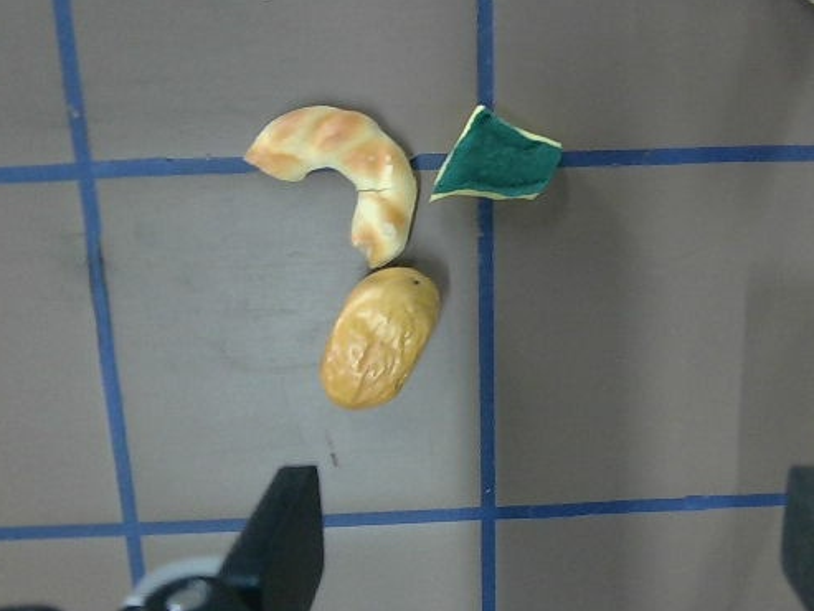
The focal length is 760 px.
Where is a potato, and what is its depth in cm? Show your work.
Position in the image: (382, 327)
Edge pixels: (343, 407), (412, 270)
Size in pixels = sqrt((412 - 343)^2 + (407 - 270)^2) = 153 px
Actual size ≈ 9.0 cm
Distance = focal length * actual size / size in pixels = 760 * 9.0 / 153 = 44.7 cm
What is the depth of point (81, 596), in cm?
49.0
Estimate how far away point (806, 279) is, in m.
0.496
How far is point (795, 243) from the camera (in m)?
0.492
